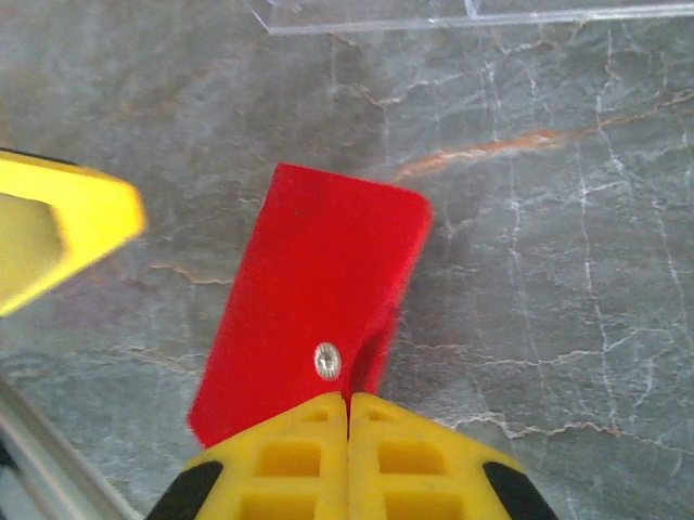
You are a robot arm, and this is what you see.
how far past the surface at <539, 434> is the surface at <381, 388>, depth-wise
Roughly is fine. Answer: ~1 in
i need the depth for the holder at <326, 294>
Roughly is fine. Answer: ~5 in
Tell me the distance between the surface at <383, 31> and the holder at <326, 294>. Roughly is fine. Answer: ~4 in
